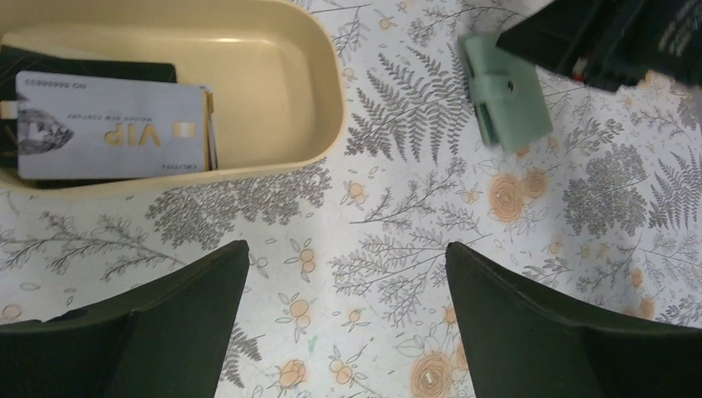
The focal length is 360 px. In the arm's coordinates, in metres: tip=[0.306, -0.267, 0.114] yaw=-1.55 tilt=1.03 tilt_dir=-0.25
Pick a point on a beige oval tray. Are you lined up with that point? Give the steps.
Beige oval tray: pixel (249, 47)
Where the gripper would land if it went straight down: (286, 243)
Offset right in the image ≈ -0.031 m
Offset up in the image ≈ 0.132 m
Image right, in the arm's axes = (cos(yaw), sin(yaw)) = (cos(-1.55), sin(-1.55)) = (0.021, -1.000)
Image up, in the arm's axes = (-sin(yaw), cos(yaw)) = (1.000, 0.021)
Move = offset right * image right + offset up * image up = -0.031 * (0.021, -1.000) + 0.132 * (1.000, 0.021) = (0.131, 0.034) m
New position = tip + move = (0.306, -0.267) + (0.131, 0.034) = (0.437, -0.233) m
Length of the move = sqrt(0.131^2 + 0.034^2) = 0.135 m
Lined up (within 0.02 m)? 0.135 >= 0.02, so no
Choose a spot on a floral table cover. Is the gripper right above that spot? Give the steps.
Floral table cover: pixel (576, 209)
Where the gripper would land if it went straight down: (286, 243)
Offset right in the image ≈ 0.303 m
Offset up in the image ≈ 0.036 m
Image right, in the arm's axes = (cos(yaw), sin(yaw)) = (cos(-1.55), sin(-1.55)) = (0.021, -1.000)
Image up, in the arm's axes = (-sin(yaw), cos(yaw)) = (1.000, 0.021)
Move = offset right * image right + offset up * image up = 0.303 * (0.021, -1.000) + 0.036 * (1.000, 0.021) = (0.042, -0.302) m
New position = tip + move = (0.306, -0.267) + (0.042, -0.302) = (0.348, -0.569) m
Length of the move = sqrt(0.042^2 + (-0.302)^2) = 0.305 m
Lined up (within 0.02 m)? 0.305 >= 0.02, so no
